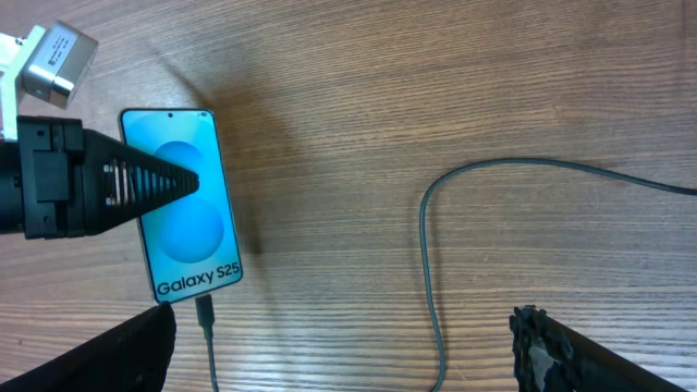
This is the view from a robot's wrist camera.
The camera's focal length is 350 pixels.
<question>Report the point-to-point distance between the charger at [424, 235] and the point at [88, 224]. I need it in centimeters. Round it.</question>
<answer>23 centimeters</answer>
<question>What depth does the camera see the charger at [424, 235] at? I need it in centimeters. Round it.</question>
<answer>28 centimeters</answer>
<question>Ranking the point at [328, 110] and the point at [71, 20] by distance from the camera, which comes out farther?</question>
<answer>the point at [71, 20]</answer>
